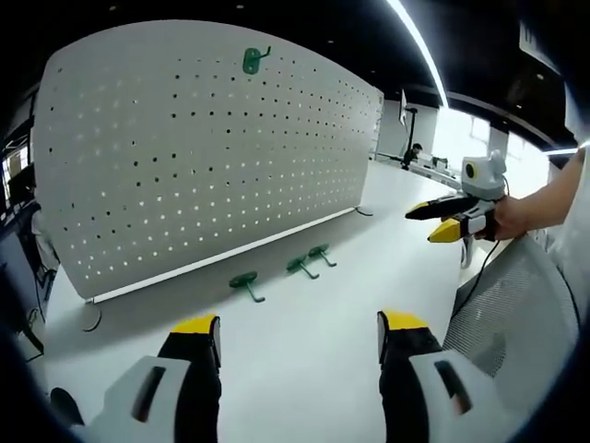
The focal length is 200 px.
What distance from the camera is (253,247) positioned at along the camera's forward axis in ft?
1.170

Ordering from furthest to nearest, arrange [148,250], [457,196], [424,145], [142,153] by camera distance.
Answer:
[424,145] → [457,196] → [148,250] → [142,153]

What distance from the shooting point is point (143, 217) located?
7.74 inches

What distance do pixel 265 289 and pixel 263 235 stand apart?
0.397 ft

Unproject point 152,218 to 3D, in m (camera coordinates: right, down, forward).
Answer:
(-0.192, -0.010, 0.207)

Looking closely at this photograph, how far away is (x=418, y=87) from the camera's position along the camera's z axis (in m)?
3.137

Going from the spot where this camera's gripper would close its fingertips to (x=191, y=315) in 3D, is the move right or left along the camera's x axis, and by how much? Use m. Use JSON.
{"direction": "left", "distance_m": 0.135}

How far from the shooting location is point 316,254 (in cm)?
35.4

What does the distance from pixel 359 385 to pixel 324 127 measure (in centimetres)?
41.9

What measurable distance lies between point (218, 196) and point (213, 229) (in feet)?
0.176

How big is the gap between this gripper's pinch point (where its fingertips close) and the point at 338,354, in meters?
0.124

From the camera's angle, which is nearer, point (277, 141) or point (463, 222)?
point (463, 222)

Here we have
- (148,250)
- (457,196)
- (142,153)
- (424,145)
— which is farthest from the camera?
(424,145)

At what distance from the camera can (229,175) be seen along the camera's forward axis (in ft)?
0.876

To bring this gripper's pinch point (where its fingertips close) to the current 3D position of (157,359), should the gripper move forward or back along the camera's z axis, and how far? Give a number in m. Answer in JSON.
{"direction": "back", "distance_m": 0.077}

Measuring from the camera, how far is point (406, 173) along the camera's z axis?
1.534 meters

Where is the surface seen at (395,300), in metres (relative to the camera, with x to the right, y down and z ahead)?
(0.153, 0.117, 0.263)

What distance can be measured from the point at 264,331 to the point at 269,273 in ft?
0.352

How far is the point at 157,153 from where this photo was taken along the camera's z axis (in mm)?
180

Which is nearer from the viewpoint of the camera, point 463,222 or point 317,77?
point 463,222

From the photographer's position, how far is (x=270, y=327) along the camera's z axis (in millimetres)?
213

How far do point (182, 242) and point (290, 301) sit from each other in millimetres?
180

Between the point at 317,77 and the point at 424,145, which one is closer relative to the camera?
the point at 317,77

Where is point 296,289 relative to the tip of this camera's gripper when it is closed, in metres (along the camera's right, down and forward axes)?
(0.001, 0.043, 0.152)

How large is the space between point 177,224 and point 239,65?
0.240 m

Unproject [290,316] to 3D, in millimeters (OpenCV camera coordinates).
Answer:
(-8, 116, 232)

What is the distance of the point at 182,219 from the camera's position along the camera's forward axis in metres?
0.240
